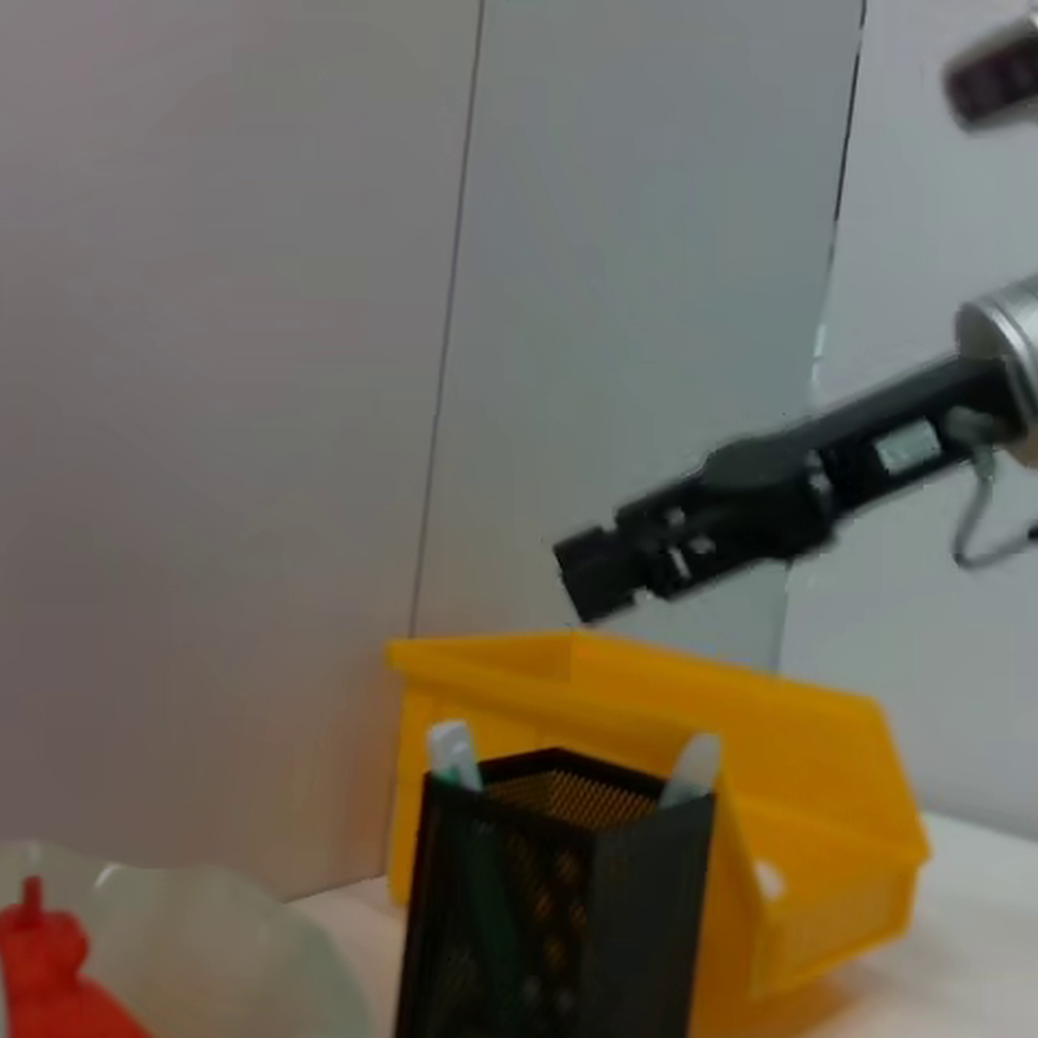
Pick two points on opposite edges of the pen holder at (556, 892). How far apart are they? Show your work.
Real span ≈ 9.5 cm
Edge pixels: (413, 886), (698, 919)
Span in the image = √((698 − 413)² + (919 − 886)²) = 287 px
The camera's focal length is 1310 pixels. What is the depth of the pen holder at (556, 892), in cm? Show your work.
Distance = focal length × real span / span in the image = 1310 × 9.5 / 287 = 43.4 cm
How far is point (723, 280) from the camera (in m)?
0.836
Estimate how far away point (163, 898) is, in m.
0.456
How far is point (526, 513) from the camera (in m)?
0.699
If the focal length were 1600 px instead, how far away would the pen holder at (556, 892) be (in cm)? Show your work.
Distance = focal length × real span / span in the image = 1600 × 9.5 / 287 = 53.0 cm
